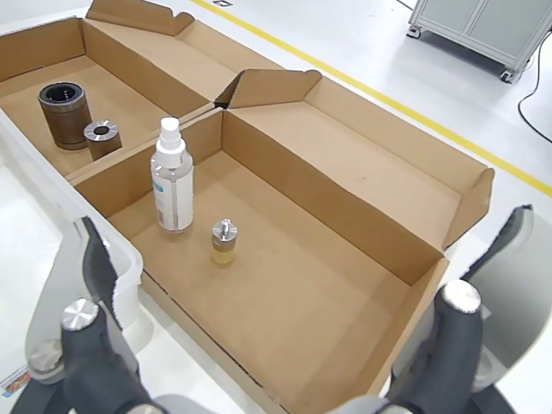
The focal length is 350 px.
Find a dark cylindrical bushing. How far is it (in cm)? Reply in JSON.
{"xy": [62, 102], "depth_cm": 39.9}
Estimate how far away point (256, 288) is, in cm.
36.2
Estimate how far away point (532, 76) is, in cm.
242.7
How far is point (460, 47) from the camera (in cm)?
251.6
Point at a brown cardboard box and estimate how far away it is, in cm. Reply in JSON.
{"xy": [347, 205], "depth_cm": 39.8}
